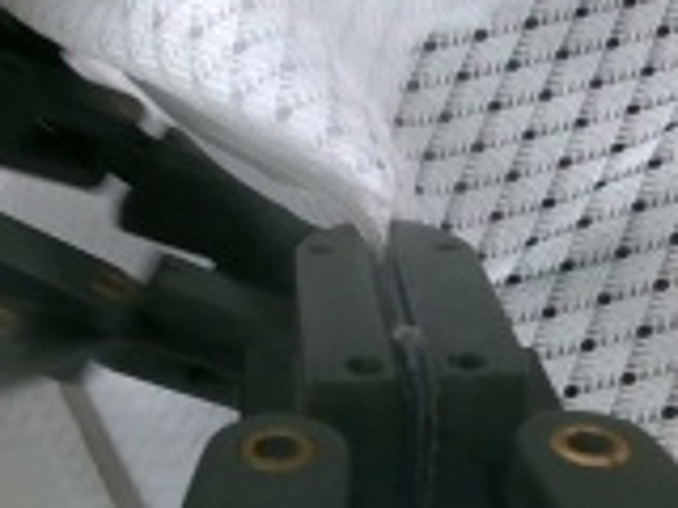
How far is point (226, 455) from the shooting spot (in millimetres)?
71

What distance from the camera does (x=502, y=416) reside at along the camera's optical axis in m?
0.080

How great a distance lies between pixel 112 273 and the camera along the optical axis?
0.147m

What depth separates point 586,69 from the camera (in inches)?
7.29

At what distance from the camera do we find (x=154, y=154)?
174 millimetres

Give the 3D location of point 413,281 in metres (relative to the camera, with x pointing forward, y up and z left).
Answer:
(0.096, -0.003, -0.008)

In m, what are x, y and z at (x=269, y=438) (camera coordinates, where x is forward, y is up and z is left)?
(0.073, -0.015, 0.006)

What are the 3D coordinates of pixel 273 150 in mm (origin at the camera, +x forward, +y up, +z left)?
(148, 17, 11)

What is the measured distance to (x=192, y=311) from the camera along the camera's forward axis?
0.152m

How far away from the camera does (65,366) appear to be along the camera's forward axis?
0.476ft

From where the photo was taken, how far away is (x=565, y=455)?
0.070 metres

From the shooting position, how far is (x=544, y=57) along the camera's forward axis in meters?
0.186
